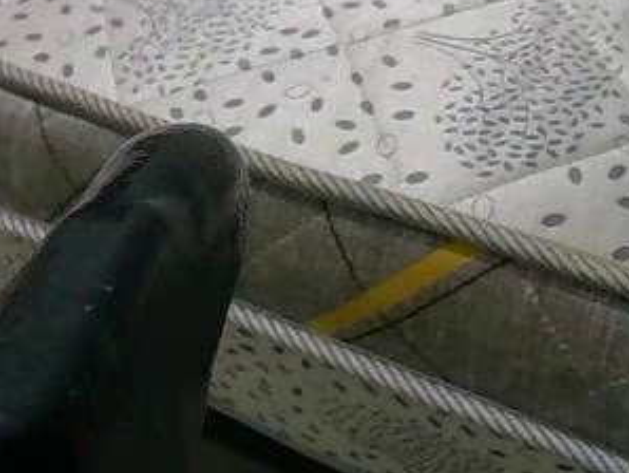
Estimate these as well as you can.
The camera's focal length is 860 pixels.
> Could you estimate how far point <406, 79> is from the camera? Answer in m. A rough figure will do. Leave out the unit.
0.36
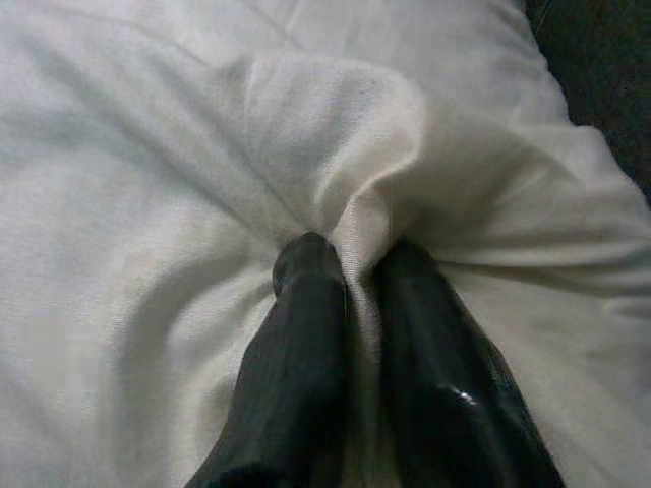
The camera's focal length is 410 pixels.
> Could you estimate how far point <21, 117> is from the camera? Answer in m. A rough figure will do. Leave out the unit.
0.11
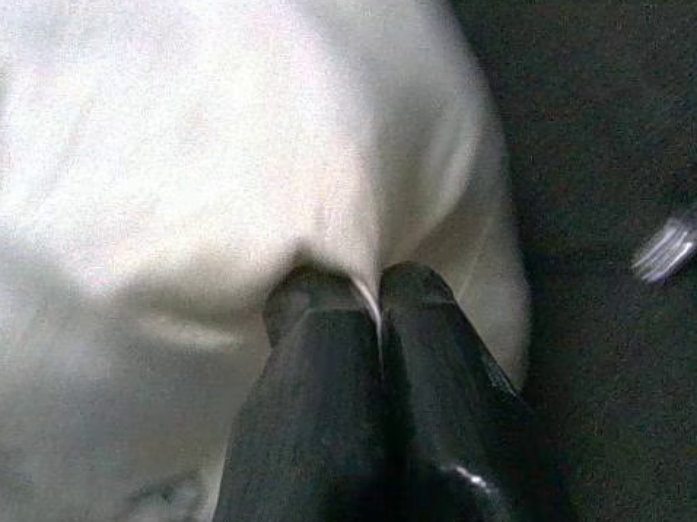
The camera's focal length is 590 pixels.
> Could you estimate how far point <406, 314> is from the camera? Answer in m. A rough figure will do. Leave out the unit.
0.08
